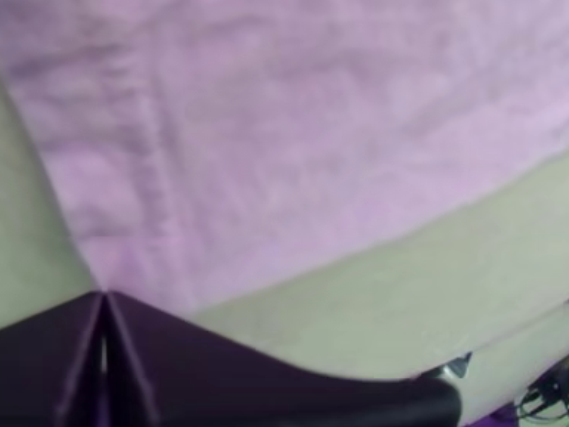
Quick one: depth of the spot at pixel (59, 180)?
9.7cm
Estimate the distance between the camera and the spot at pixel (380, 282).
18.0cm
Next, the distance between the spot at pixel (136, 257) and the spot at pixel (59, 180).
3.0cm
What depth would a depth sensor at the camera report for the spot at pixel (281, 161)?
11.7cm
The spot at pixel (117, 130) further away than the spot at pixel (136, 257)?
no
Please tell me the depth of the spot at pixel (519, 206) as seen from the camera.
18.2cm
